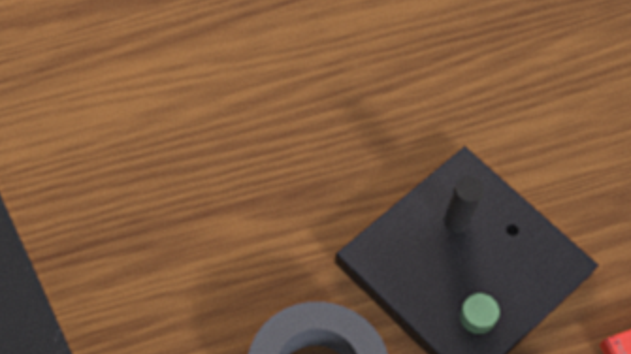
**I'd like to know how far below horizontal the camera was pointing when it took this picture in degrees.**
61

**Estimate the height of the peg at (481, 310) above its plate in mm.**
7

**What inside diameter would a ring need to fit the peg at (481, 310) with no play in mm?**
14

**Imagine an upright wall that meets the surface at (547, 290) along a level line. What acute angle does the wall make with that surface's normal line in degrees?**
0

